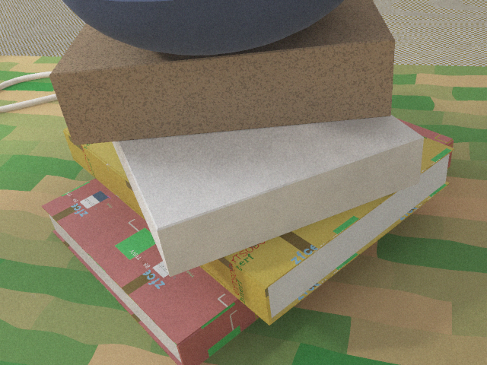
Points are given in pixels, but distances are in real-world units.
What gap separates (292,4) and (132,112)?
11.9cm

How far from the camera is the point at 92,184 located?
1.302 feet

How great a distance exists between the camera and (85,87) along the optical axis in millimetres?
300

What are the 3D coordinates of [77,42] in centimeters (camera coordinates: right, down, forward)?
(-10.4, -8.7, 33.2)

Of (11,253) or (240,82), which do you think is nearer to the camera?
(240,82)

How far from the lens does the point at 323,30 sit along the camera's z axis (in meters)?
0.302

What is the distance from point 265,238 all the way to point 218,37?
4.16 inches

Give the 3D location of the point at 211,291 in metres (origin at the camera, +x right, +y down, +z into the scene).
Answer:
(-0.018, 0.061, 0.298)

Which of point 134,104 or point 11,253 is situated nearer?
point 134,104

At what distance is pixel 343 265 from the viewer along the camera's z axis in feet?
0.986

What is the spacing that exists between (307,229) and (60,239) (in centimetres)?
19.6

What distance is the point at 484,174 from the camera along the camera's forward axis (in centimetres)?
39.3

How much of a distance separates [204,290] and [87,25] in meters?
0.193

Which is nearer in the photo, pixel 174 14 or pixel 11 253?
pixel 174 14

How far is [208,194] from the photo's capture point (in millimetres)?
269

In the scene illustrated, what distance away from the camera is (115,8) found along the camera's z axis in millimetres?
239

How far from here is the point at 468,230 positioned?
34.9cm

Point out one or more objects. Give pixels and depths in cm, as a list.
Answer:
- box (228,85): 29.8 cm
